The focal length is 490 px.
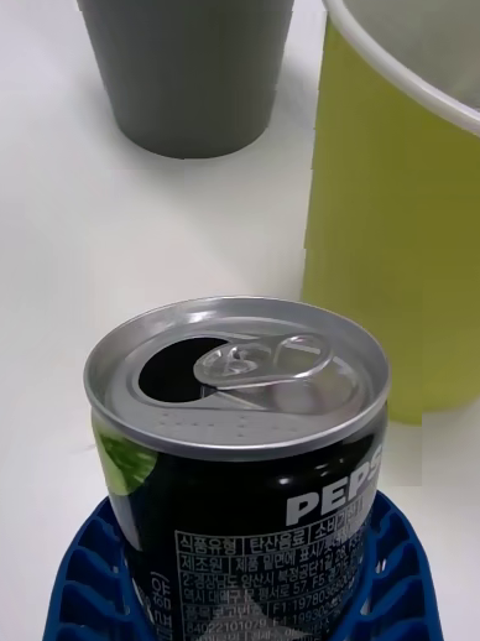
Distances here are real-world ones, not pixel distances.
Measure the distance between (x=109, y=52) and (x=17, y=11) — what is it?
28.2 centimetres

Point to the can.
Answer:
[245, 464]

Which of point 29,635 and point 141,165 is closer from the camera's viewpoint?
point 29,635

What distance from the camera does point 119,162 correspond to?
0.44 m

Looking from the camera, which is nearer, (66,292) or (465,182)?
(465,182)

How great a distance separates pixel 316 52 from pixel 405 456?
0.45 metres

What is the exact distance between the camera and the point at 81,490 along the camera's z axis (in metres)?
0.29

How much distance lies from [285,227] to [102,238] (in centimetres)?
15.1

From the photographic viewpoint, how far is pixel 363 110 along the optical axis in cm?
16.8

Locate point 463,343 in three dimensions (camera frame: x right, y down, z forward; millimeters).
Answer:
(106, 11, 231)

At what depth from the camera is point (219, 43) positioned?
1.172ft

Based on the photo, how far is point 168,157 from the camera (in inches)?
17.72

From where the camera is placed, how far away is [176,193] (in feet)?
1.40

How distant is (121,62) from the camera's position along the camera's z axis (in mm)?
380

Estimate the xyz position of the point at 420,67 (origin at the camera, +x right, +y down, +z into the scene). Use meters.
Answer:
(0.105, -0.148, 0.285)

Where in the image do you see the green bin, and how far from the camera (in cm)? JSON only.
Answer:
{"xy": [429, 240], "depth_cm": 18.4}

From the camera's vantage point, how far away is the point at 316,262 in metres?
0.28

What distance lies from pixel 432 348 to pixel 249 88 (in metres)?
0.28
